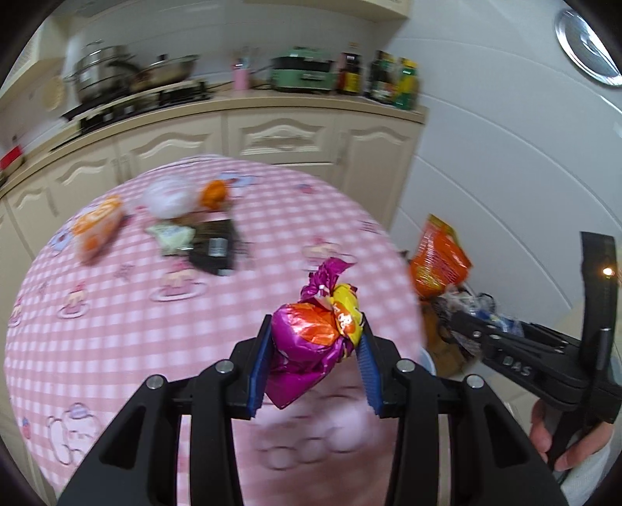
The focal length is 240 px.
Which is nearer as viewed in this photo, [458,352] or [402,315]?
[402,315]

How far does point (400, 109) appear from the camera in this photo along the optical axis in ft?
2.653

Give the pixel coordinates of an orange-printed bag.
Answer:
[97,230]

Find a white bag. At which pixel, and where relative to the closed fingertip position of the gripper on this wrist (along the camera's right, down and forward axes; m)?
(167, 199), offset (-0.164, -0.104, 0.099)

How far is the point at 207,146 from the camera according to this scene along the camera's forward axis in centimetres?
69.4

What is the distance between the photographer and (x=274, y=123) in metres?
0.719

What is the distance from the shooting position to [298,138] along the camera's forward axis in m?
0.786

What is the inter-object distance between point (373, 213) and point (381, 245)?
0.948m

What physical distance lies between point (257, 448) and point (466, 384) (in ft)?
0.434

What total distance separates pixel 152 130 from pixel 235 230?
2.191 ft

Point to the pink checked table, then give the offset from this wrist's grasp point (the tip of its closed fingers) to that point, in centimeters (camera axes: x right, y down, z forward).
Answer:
[117,331], offset (-17.8, 3.0, 2.7)

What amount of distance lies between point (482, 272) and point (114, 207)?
1047 mm

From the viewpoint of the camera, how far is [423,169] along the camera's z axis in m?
0.946

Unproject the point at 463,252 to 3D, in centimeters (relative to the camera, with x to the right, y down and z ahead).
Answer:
(59.8, -3.4, 81.5)

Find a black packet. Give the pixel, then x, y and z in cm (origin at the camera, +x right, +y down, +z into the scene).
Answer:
(216,249), at (-9.4, -1.1, 21.9)

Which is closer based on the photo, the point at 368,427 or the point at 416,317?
the point at 368,427

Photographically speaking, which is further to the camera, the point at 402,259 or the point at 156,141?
the point at 156,141

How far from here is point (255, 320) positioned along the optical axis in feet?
0.622

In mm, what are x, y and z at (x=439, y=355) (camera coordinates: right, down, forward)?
(475, 356, 760)

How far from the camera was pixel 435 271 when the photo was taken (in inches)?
34.99

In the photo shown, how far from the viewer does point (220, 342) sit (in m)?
0.171
